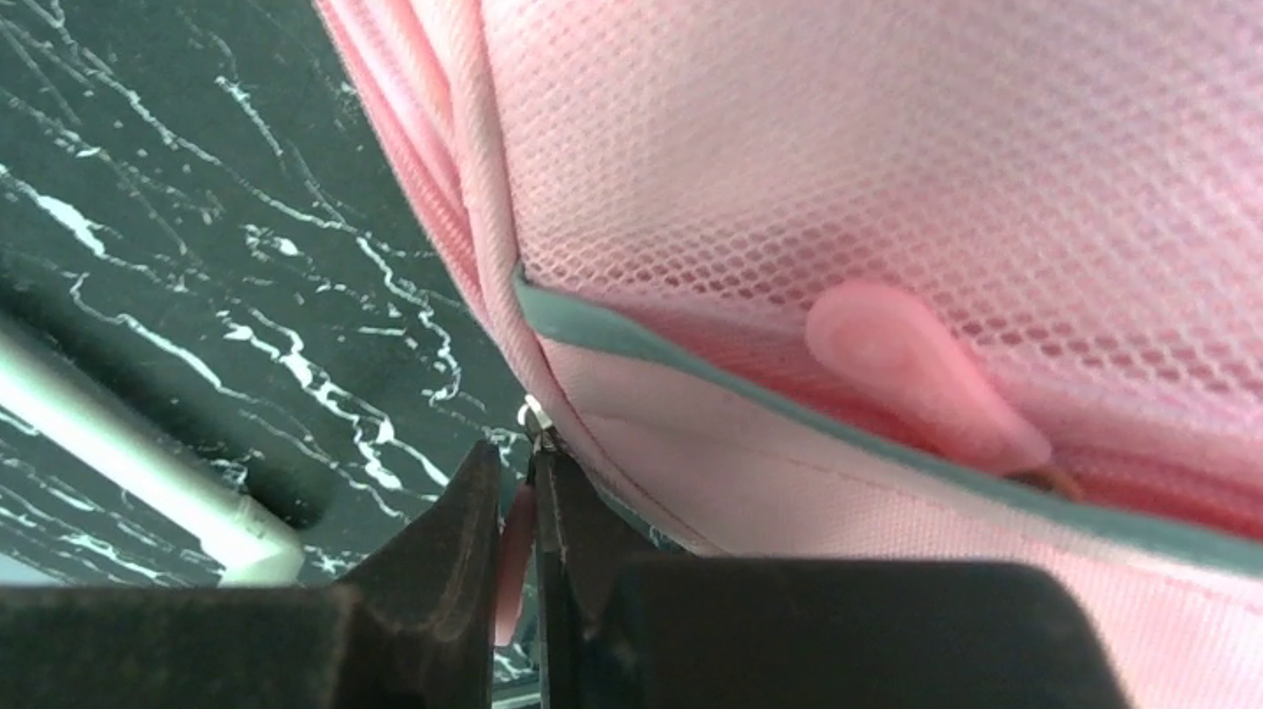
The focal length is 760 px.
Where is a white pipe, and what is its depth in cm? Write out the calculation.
Position in the image: (13, 381)
Edges: (10, 413), (53, 354)
Size in pixels = √((53 - 10)² + (413 - 354)²) = 73 px
True size ≈ 3.0 cm
Distance = focal length × true size / size in pixels = 760 × 3.0 / 73 = 31.2 cm
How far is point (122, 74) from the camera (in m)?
0.221
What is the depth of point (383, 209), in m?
0.237
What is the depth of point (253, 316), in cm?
28.8
